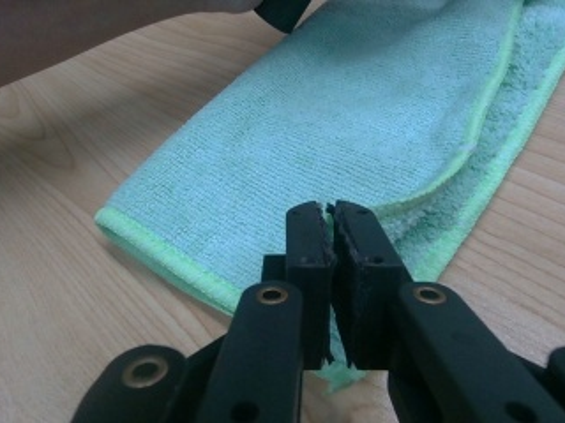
the depth at the surface at 149,62? I need it in inches.
=> 9.8
Tell me by how much the surface at 281,182 is farther from the camera than the surface at 368,332. I need it in inches.
=> 3.0
The surface at 149,62 and the surface at 454,251: distance? I need it in inches.
=> 8.7
Please tell me the depth of the surface at 454,251 as seen from the camera. I need it in inches.
=> 4.6
